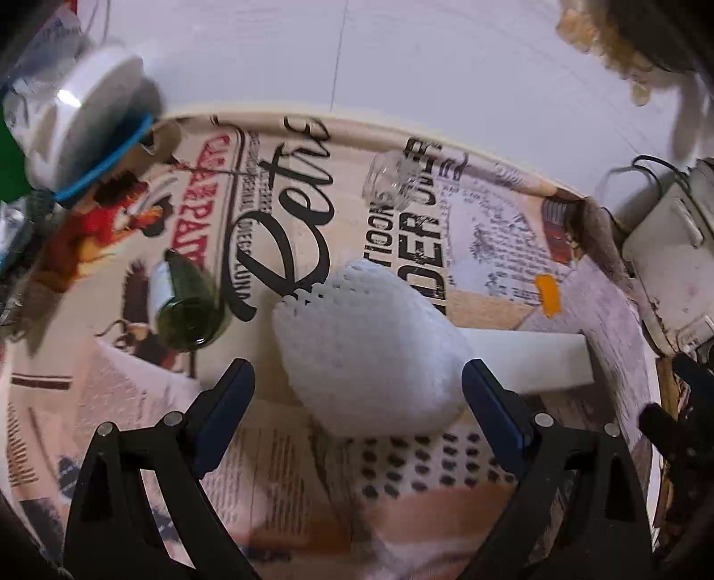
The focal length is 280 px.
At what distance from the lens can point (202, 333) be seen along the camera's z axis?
0.459 feet

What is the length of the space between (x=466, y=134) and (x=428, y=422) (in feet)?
0.992

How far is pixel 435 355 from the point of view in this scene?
12.4 cm

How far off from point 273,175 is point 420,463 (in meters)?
0.275

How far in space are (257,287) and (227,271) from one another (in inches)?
1.12

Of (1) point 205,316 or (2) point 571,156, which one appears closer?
(1) point 205,316

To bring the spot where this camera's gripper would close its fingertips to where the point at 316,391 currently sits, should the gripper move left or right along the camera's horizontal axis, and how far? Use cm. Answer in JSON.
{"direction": "left", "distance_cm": 1.9}

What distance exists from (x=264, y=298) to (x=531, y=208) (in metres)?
0.341

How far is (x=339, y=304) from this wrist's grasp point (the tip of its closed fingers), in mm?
28

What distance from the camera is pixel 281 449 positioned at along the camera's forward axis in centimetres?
13.6

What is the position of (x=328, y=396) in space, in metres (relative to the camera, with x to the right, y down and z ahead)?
(-0.013, 0.050, 0.120)

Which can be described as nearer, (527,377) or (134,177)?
(527,377)

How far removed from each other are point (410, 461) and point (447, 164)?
298 millimetres

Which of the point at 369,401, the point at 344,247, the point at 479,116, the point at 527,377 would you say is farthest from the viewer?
the point at 479,116

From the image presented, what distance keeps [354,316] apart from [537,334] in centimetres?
15.6

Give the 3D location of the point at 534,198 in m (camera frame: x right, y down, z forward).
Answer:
(0.242, -0.122, 0.305)

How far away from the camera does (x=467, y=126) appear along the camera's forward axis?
10.26 inches

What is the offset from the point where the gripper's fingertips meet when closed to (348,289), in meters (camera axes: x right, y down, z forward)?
(-0.004, -0.034, 0.008)

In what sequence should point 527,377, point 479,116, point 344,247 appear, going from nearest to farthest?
point 527,377, point 344,247, point 479,116

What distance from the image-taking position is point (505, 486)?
0.136 m

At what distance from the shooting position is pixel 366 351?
123 mm

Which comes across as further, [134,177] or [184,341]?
[134,177]

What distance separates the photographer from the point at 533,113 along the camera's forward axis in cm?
22.3

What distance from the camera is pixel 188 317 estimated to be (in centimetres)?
12.9

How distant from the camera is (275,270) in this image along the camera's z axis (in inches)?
7.73

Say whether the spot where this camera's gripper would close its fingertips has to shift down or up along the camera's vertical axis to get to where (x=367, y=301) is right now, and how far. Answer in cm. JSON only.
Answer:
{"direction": "up", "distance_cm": 2.8}

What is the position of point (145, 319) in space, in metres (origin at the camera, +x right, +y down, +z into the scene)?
(-0.155, 0.023, 0.157)
